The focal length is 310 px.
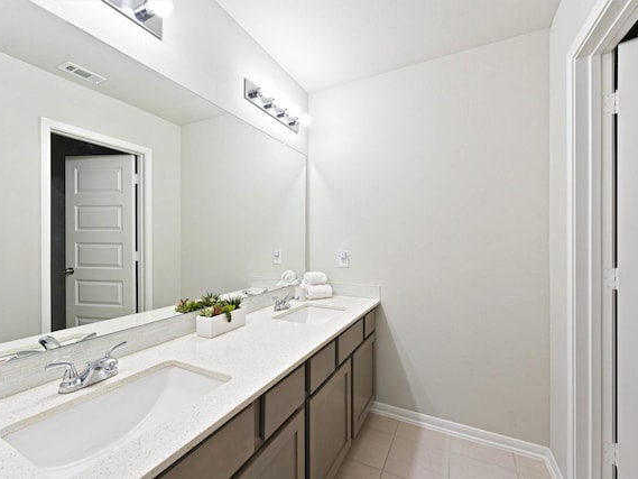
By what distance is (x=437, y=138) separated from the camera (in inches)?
80.8

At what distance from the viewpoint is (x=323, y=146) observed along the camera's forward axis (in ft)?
7.99

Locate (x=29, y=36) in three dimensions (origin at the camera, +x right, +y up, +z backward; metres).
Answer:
(-0.88, 0.61, -0.89)

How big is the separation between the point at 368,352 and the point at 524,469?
101 cm

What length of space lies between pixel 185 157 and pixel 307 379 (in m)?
1.16

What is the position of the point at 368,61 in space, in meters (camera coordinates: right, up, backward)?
(0.33, 1.21, -2.09)

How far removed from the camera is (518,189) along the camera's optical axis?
6.11 ft

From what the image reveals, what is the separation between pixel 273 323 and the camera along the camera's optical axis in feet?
5.38

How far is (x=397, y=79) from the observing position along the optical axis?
2.18 meters

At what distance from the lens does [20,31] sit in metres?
0.87

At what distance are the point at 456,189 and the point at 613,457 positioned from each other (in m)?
1.45

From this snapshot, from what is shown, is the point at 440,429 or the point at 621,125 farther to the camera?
the point at 440,429

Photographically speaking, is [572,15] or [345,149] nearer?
[572,15]

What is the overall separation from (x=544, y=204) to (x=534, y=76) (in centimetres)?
74

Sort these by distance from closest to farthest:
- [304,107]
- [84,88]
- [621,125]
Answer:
[84,88], [621,125], [304,107]

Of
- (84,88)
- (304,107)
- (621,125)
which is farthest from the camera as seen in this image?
(304,107)

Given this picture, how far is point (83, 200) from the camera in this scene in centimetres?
105

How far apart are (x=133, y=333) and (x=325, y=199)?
5.30 feet

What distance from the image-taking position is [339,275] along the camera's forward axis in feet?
7.79

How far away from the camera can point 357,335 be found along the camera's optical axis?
1.87 m

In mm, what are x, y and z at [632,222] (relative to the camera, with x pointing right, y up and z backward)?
(1211, 65, -1232)

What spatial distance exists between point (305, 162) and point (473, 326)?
5.53 feet

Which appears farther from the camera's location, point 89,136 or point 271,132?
point 271,132
